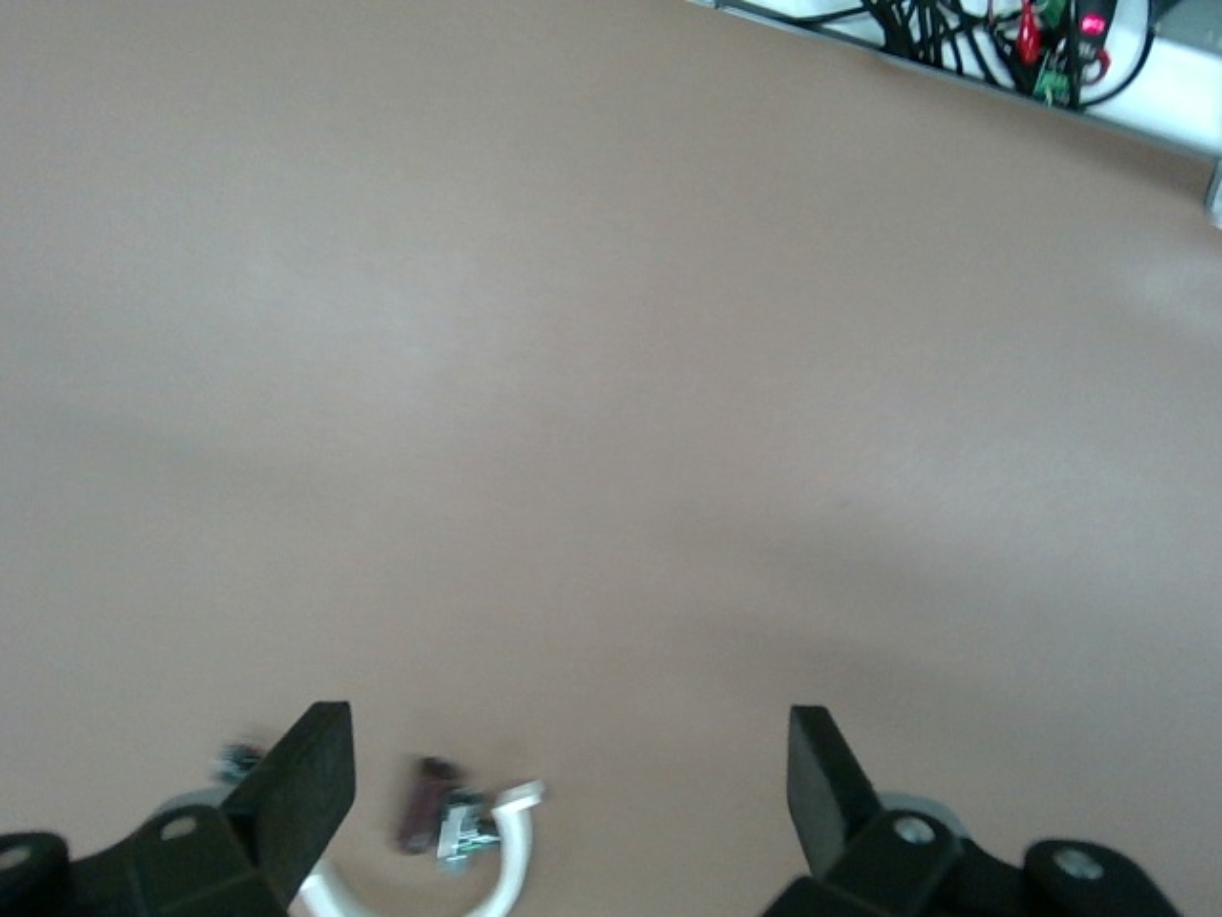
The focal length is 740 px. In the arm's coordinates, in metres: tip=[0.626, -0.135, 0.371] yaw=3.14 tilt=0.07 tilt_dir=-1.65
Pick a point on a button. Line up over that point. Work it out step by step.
Button: at (459, 824)
Spot straight below the gripper: (601, 541)
Gap right in the picture ≈ -0.107 m
Gap up in the picture ≈ -0.201 m
Picture right, in the arm's axes = (cos(yaw), sin(yaw)) = (cos(3.14), sin(3.14)) = (-1.000, 0.002)
Picture up, in the arm's axes = (-sin(yaw), cos(yaw)) = (-0.002, -1.000)
Move = gap right × picture right + gap up × picture up = -0.107 × (-1.000, 0.002) + (-0.201) × (-0.002, -1.000) = (0.107, 0.201) m
Target = tip + move = (0.626, -0.135) + (0.107, 0.201) = (0.733, 0.066) m
Distance to move = √(0.107² + 0.201²) = 0.228 m
Lined up already (within 0.02 m)? 0.228 ≥ 0.02, so no
